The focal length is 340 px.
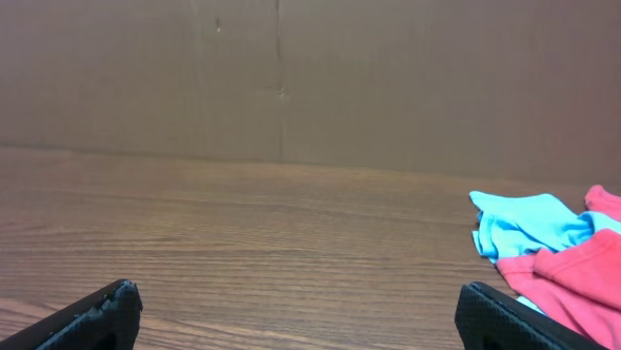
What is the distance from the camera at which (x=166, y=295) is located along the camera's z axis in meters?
0.34

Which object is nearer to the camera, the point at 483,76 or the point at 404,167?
the point at 483,76

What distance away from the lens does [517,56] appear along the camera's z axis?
0.53 meters

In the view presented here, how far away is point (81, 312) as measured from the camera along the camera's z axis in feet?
0.23

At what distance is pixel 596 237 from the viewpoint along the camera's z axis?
1.155 ft

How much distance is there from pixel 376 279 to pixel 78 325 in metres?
0.34

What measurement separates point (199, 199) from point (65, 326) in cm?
46.9

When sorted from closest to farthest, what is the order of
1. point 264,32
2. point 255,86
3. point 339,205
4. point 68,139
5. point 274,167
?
point 339,205
point 264,32
point 255,86
point 274,167
point 68,139

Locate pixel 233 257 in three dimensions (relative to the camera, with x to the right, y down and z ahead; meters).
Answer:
(-0.091, 0.097, 0.398)

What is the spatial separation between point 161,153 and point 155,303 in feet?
1.33

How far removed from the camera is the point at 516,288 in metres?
0.35

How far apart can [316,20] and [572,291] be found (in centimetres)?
47.3

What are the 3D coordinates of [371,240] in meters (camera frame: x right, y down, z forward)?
(0.076, 0.083, 0.435)

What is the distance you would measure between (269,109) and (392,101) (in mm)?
212

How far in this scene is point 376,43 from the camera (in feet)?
1.78

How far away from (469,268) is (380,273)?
10.4cm

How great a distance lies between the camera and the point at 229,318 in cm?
31.7

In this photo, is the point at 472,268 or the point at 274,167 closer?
the point at 472,268

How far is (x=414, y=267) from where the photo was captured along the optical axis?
0.39 m

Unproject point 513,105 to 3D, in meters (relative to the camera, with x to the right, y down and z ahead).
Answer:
(0.328, -0.112, 0.562)

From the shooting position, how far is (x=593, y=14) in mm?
496

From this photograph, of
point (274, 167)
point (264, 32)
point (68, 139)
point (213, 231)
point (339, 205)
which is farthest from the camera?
point (68, 139)

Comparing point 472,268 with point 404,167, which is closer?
point 472,268
